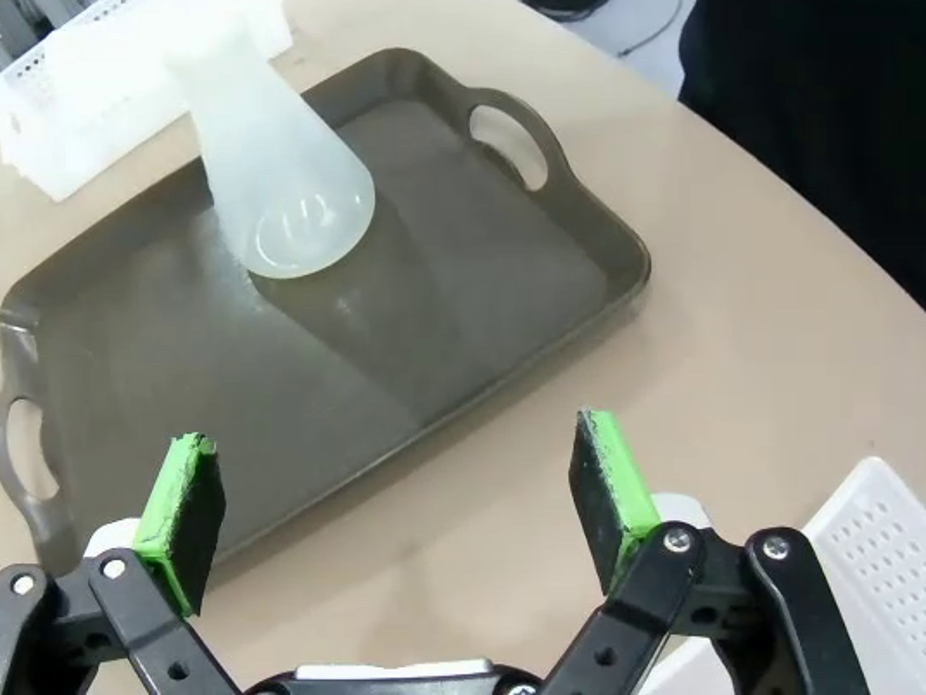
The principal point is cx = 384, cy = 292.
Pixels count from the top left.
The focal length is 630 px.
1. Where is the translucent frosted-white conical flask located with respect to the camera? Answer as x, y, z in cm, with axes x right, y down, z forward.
(-5.2, -5.6, 34.8)
